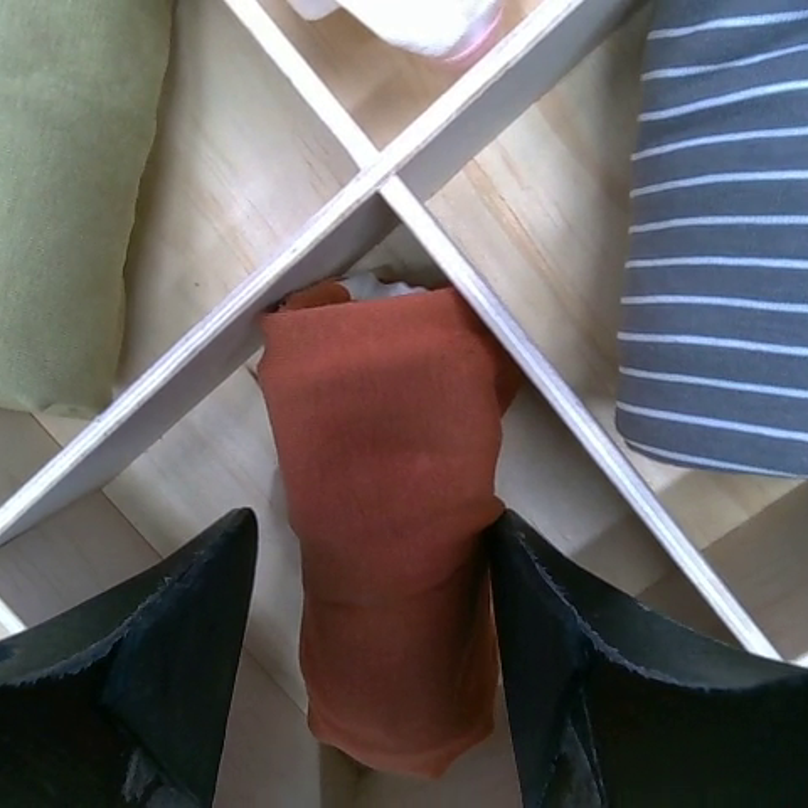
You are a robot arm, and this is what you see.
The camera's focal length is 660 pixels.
**Is the grey striped roll at (786, 253) positioned right of where the gripper is? (yes/no)**
Yes.

**Is the rust-orange underwear at (384, 505) positioned on the right or on the left of the green roll at (14, 186), as seen in the image?**
Right.

**Where is the rust-orange underwear at (384, 505) vertically in the frame compared to the green roll at (14, 186), up or down?**
Down.

